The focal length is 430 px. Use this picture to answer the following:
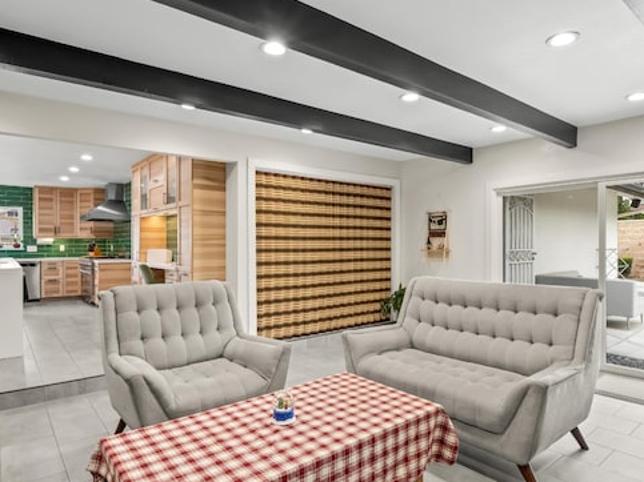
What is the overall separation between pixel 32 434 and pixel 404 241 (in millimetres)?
4739

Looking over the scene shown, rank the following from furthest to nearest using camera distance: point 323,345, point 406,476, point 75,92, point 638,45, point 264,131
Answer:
point 323,345
point 264,131
point 75,92
point 638,45
point 406,476

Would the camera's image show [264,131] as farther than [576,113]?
Yes

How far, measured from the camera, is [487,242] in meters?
5.06

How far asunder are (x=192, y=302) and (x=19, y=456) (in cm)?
135

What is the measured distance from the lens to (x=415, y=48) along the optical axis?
2591 mm

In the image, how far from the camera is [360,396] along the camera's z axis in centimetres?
231

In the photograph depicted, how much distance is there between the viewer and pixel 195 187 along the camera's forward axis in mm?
4774

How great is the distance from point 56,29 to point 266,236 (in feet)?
9.61

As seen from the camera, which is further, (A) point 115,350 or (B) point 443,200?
(B) point 443,200

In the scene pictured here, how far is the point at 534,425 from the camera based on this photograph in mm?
2056

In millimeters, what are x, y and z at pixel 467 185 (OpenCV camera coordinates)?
(1842, -697, 5322)

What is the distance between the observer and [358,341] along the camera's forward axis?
3.17 metres

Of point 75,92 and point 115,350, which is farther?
point 75,92

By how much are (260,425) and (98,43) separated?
236cm

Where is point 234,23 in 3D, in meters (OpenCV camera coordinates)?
(-0.39, -0.98, 1.95)

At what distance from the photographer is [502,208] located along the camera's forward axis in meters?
5.05

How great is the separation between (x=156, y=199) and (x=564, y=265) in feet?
20.3

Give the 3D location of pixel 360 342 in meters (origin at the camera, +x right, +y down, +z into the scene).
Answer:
(0.29, 0.76, 3.17)

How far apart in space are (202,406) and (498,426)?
163cm

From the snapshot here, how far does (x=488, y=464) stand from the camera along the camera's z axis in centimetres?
247

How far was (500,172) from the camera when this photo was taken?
194 inches

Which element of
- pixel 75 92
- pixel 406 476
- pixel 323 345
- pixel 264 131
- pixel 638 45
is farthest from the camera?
pixel 323 345
